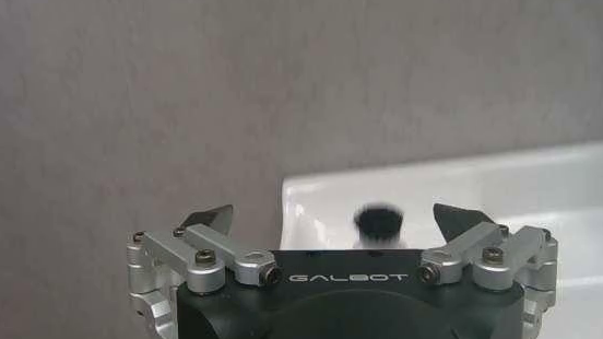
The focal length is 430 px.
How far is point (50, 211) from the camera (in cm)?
53.9
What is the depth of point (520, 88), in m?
0.442
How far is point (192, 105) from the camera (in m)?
0.472
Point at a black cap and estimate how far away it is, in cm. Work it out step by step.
Location: (378, 223)
Edges: (355, 221), (400, 224)
Size in the image = √((400 − 355)² + (224 − 221)²) = 45 px
Actual size ≈ 3.0 cm
Distance = focal length × actual size ÷ size in the image = 430 × 3.0 ÷ 45 = 28.7 cm
